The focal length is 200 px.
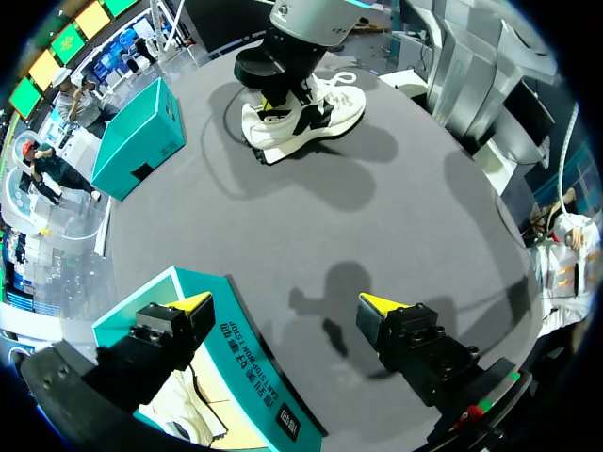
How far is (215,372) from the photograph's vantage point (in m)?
0.157

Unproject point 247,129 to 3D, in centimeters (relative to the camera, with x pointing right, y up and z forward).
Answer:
(-8.8, 17.6, 33.0)

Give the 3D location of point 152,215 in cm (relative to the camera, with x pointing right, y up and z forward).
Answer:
(-36.3, 2.6, 41.3)

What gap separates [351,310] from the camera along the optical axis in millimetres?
285

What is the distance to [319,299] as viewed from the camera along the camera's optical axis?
11.77 inches

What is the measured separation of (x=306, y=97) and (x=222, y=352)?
36.5cm

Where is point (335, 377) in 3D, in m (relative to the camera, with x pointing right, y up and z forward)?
(0.067, -0.248, 0.251)

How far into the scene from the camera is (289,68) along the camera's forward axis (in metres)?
0.201

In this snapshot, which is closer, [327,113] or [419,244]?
[419,244]

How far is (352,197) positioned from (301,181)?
10.0cm

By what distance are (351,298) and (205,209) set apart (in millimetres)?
327

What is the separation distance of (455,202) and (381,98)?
33.0cm

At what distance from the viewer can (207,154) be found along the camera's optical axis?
17.28 inches

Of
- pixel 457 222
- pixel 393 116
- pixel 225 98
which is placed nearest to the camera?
pixel 457 222

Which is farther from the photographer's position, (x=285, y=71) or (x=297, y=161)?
(x=297, y=161)

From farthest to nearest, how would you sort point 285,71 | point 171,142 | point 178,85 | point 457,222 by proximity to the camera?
point 178,85 > point 171,142 > point 457,222 > point 285,71

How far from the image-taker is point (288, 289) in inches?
12.27

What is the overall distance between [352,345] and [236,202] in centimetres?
33.1

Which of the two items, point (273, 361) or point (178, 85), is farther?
point (178, 85)

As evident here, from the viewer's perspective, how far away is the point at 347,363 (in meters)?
0.257

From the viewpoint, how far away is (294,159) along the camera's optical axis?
1.279ft

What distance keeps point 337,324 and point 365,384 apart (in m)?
0.128

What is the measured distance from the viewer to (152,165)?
44.8 centimetres
